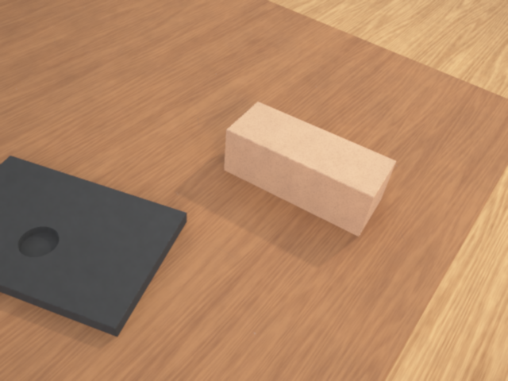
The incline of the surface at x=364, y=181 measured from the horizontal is 0 degrees.
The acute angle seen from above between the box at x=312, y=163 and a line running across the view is 32 degrees.
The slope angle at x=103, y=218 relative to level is 0 degrees.
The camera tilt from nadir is 45 degrees.
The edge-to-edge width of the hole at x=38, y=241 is 4 centimeters.
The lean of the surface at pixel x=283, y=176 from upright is 0 degrees.
